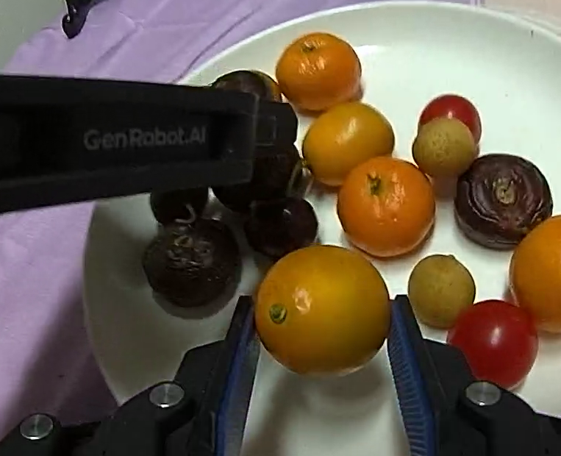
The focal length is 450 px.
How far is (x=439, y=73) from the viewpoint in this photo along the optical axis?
22.4 centimetres

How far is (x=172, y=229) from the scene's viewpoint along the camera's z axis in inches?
7.48

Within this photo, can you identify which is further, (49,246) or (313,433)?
(49,246)

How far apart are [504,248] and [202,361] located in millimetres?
125

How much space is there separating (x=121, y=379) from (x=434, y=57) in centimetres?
22.1

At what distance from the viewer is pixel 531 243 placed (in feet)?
0.42

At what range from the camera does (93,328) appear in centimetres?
16.5

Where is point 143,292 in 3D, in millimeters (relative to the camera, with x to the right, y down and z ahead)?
(-61, 29, 193)

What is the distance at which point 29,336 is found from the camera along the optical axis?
0.716ft

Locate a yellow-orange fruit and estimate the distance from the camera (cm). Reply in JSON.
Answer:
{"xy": [323, 307], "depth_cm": 10.9}

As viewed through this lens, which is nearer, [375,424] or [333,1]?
[375,424]

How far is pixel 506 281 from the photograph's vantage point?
0.517ft

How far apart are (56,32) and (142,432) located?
0.57 meters

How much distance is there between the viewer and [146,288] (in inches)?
7.71

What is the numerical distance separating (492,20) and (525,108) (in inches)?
2.18

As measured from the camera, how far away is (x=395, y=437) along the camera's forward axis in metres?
0.14

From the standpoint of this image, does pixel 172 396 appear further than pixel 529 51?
No

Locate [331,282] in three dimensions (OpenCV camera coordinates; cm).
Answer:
(1.3, 1.4, 11.2)
